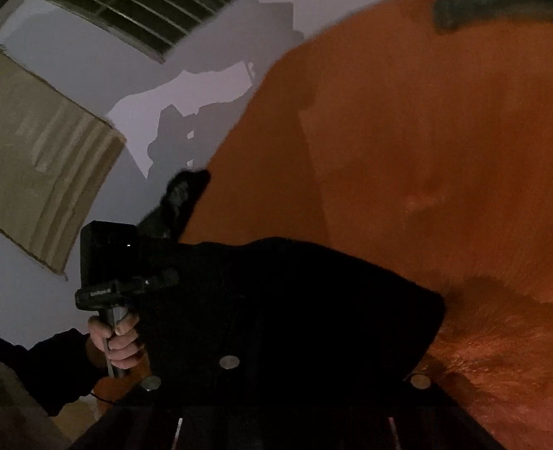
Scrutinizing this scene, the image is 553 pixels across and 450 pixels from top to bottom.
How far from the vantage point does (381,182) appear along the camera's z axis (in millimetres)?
217

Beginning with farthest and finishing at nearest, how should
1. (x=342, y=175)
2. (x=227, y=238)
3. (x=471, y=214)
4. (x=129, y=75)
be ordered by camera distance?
(x=129, y=75) > (x=227, y=238) > (x=342, y=175) > (x=471, y=214)

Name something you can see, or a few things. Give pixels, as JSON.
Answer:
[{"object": "cardboard sheet", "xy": [23, 151]}]

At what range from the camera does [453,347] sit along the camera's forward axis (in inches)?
4.02

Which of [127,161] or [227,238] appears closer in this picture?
[227,238]

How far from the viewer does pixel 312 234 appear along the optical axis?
9.94 inches

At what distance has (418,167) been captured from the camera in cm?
19.2

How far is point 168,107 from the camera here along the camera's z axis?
843 mm

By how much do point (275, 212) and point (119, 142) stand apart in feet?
2.665

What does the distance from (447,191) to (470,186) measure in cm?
1.9

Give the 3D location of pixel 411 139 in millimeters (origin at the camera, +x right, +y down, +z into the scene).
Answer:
(130, -86, 215)

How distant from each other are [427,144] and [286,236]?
178mm

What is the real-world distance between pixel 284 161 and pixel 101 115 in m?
0.822

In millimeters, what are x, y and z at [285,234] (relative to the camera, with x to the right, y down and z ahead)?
(10, 11, 291)

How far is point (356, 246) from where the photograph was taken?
0.658 feet

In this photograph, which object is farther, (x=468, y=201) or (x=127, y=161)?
(x=127, y=161)

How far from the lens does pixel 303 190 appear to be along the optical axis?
12.36 inches

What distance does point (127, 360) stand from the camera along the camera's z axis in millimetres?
236
